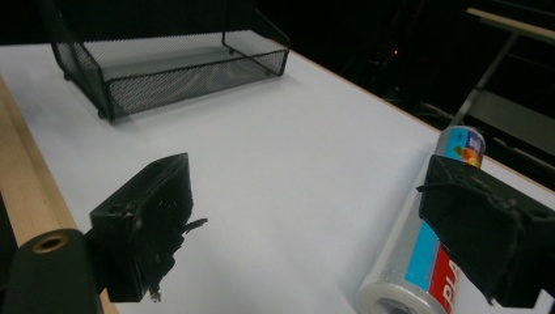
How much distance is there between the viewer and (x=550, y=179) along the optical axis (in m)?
1.878

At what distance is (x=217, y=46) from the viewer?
1.941 ft

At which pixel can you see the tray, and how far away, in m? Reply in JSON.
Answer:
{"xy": [166, 62], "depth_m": 0.496}

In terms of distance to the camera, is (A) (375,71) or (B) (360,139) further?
(A) (375,71)

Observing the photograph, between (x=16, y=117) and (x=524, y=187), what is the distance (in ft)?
2.180

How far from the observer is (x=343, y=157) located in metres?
0.381

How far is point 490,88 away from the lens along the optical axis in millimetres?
1737

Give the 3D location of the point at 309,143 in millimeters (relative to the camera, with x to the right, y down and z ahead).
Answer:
(46, -20, 391)

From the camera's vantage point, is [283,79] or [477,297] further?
[283,79]

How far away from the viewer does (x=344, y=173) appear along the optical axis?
1.166ft

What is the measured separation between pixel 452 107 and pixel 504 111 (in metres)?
0.358

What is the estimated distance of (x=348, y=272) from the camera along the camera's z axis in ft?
0.821

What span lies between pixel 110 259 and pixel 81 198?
24.0cm

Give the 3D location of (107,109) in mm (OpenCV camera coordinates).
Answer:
(-192, -55, 322)

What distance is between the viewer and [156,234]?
0.069 m

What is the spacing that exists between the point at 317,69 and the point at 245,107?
0.246 meters

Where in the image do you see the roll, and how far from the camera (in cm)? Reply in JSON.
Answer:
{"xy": [419, 258], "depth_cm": 20.1}

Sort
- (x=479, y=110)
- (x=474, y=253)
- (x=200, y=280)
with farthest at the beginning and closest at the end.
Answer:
(x=479, y=110), (x=200, y=280), (x=474, y=253)

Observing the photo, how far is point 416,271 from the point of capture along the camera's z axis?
19.2 cm
